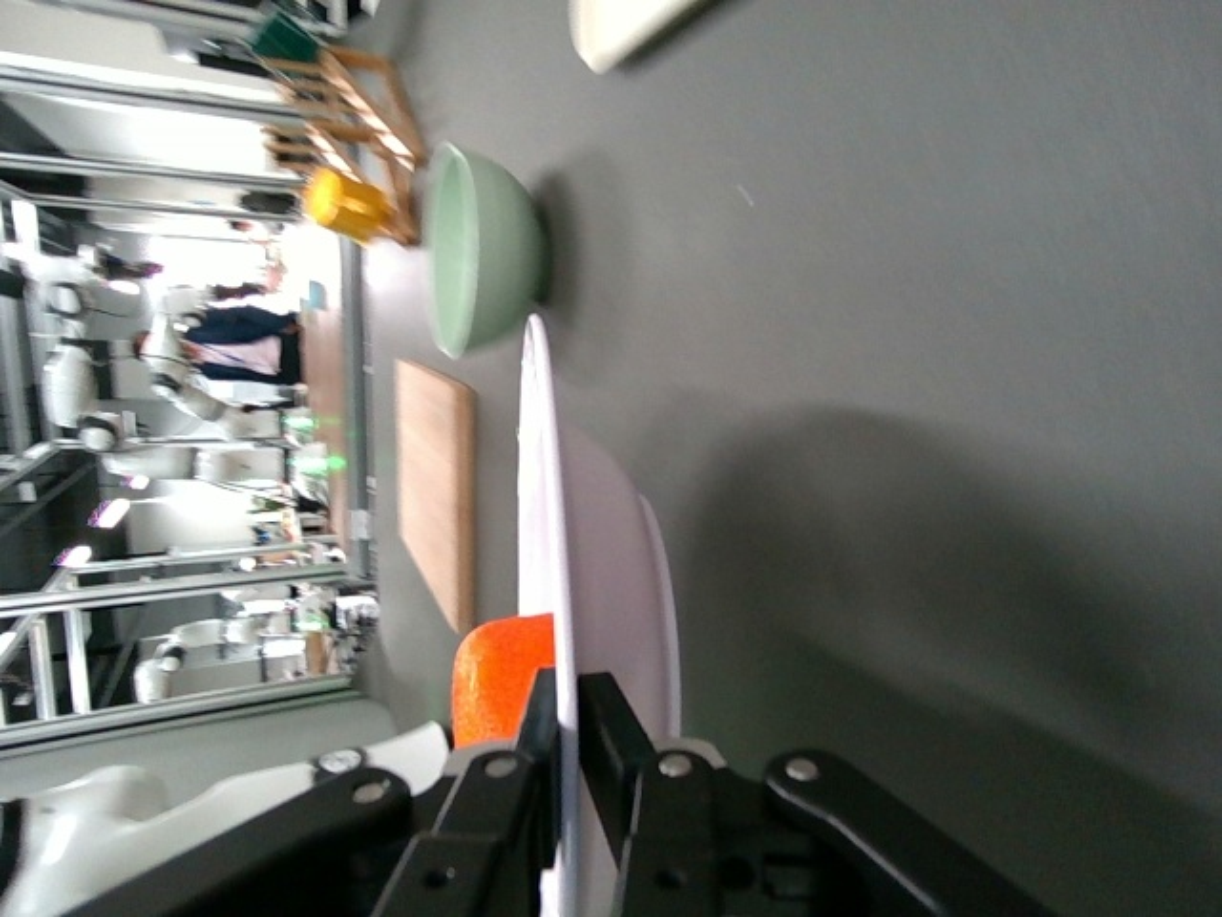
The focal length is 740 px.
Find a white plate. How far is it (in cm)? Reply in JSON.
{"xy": [592, 554], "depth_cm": 17.2}
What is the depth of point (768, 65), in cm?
26.4
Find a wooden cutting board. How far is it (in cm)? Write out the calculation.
Position in the image: (434, 405)
Opposite edges: (435, 373), (435, 598)
Apparent size = 598 - 373 = 225 px
True size ≈ 24.6 cm
Depth = focal length · true size / apparent size = 740 · 24.6 / 225 = 80.9 cm
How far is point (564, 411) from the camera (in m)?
0.47
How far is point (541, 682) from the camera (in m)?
0.15
